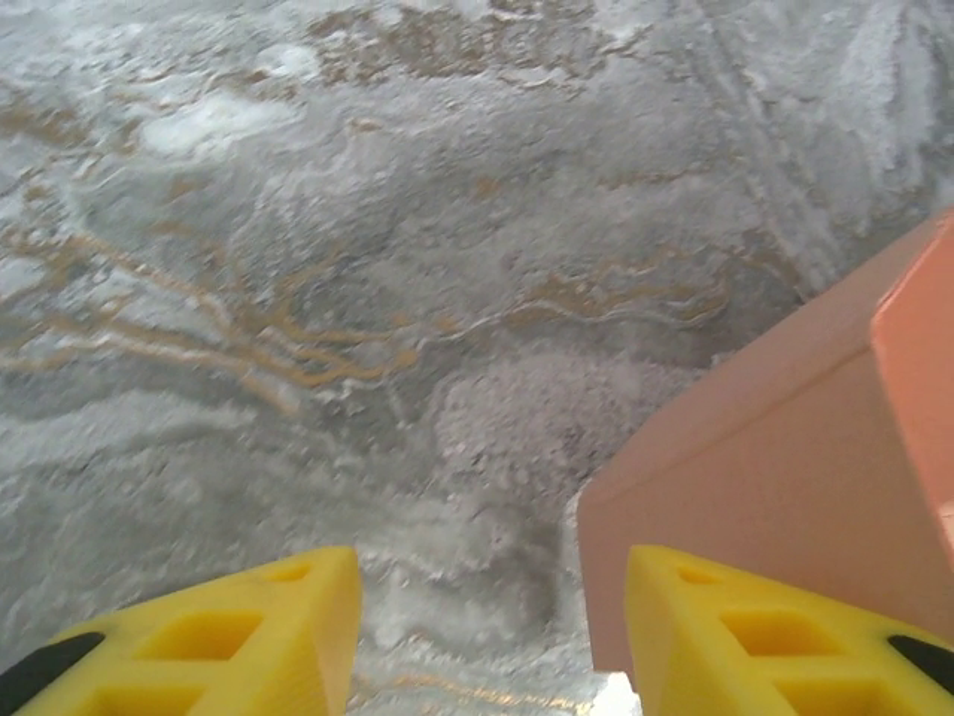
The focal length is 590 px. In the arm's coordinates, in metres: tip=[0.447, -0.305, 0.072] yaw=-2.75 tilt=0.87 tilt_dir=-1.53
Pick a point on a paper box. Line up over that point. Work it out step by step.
Paper box: pixel (746, 463)
Where the gripper would land: (408, 578)
Gap right in the image ≈ 0.037 m
Gap up in the image ≈ 0.017 m
Image right, in the arm's axes = (cos(yaw), sin(yaw)) = (cos(-2.75), sin(-2.75)) = (-0.924, -0.382)
Image up, in the arm's axes = (-sin(yaw), cos(yaw)) = (0.382, -0.924)
Move = gap right × image right + gap up × image up = 0.037 × (-0.924, -0.382) + 0.017 × (0.382, -0.924) = (-0.028, -0.030) m
Target = tip + move = (0.447, -0.305) + (-0.028, -0.030) = (0.419, -0.335) m
Distance to move = √((-0.028)² + (-0.030)²) = 0.041 m
Already lined up (within 0.02 m)? 0.041 ≥ 0.02, so no
